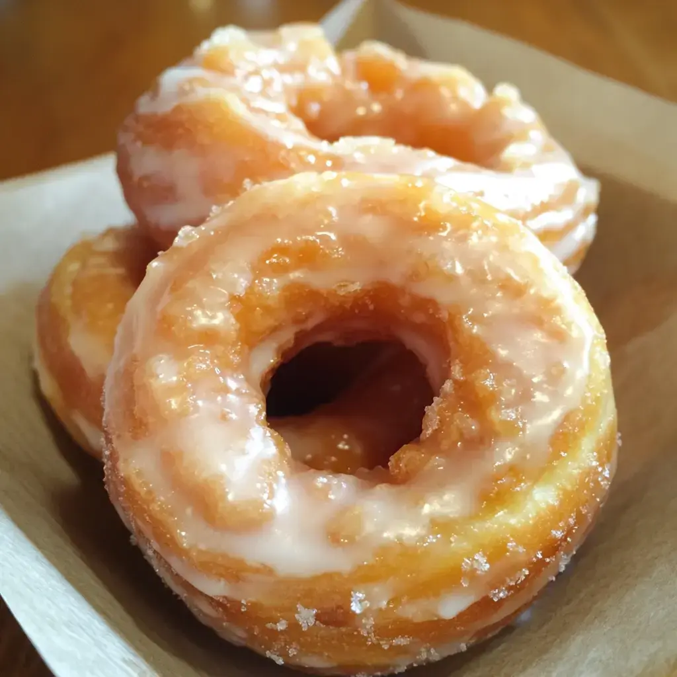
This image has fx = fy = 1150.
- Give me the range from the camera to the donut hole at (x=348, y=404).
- Somewhere near 214 mm.
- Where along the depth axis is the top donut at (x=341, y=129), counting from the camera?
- It's about 238 mm away.
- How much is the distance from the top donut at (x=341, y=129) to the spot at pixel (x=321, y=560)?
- I get 101 mm.
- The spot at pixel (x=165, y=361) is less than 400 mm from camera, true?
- yes
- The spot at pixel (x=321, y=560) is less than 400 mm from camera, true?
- yes
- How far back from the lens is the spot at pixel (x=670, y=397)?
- I'd estimate 222 mm.
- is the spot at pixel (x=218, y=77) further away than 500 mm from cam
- no
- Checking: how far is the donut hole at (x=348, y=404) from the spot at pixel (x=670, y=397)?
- My estimate is 63 mm.
